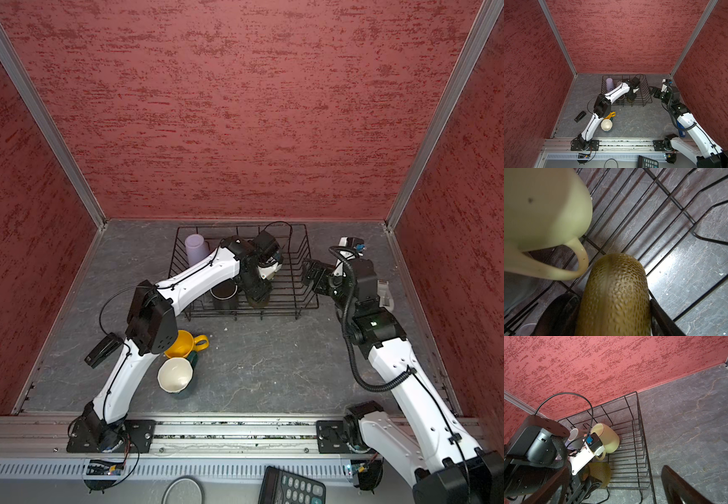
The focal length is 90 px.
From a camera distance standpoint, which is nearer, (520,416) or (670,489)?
(670,489)

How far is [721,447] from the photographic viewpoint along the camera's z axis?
0.879ft

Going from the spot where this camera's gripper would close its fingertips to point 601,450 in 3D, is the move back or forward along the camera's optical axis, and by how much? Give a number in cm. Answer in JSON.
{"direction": "forward", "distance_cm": 14.4}

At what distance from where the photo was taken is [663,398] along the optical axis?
1.428ft

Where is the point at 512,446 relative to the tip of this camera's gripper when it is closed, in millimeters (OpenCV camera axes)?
(-147, -14, 37)

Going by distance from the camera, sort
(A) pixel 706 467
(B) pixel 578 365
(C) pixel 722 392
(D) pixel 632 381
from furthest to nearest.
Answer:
(D) pixel 632 381
(B) pixel 578 365
(C) pixel 722 392
(A) pixel 706 467

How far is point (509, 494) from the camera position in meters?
0.138

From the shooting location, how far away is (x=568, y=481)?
96 millimetres

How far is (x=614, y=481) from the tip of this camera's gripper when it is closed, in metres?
0.290

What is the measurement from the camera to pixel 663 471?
0.311ft

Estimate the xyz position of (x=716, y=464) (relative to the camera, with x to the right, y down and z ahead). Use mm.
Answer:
(264, 108, 255)

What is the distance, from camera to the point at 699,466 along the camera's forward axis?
26.7cm

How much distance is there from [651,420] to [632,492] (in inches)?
9.90

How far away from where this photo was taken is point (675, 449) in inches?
12.29

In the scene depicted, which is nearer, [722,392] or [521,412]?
[722,392]

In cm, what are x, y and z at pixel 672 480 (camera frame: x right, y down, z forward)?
(4.7, 4.7, 7.9)

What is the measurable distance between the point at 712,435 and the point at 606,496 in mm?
383

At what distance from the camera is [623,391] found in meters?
0.555

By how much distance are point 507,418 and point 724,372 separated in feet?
3.852

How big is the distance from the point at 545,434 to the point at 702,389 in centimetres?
52.3

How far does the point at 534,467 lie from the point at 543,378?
1.716 feet

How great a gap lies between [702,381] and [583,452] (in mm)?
515

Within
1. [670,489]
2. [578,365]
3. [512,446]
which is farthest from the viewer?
[578,365]

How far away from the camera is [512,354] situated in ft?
1.378

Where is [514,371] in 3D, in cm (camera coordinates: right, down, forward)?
(-54.4, -24.3, 48.6)

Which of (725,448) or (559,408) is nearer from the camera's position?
(725,448)

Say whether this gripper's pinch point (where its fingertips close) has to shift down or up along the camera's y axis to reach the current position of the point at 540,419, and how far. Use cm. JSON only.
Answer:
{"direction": "up", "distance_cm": 5.0}
